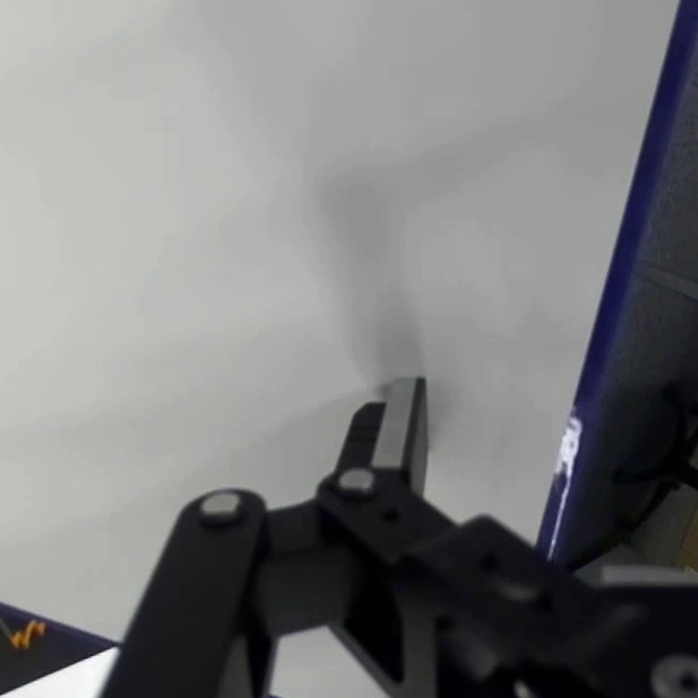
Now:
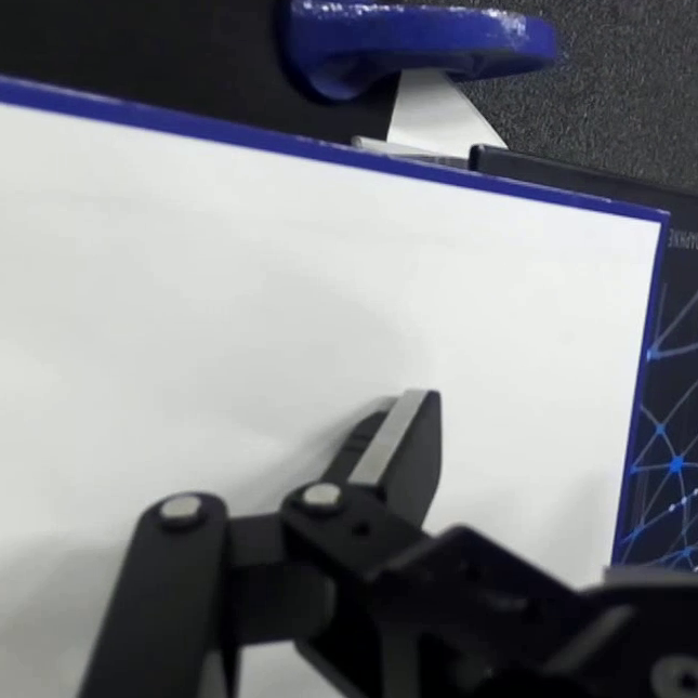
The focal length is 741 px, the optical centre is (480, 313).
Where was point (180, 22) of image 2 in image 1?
out of view
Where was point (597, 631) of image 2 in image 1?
on the gripper
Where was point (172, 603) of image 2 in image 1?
on the gripper
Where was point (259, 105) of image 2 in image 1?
out of view
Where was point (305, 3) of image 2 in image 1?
out of view
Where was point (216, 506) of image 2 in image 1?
on the gripper
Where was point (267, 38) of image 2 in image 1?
out of view
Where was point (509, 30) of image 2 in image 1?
out of view
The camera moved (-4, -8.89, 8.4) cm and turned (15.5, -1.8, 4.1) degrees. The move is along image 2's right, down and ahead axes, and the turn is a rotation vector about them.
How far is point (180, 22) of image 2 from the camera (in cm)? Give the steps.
In image 1: out of view, so can't triangulate
Estimated depth: about 15.1 cm
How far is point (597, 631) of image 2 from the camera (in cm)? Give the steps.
In image 1: it moves with the camera, so can't triangulate
Estimated depth: about 8.0 cm
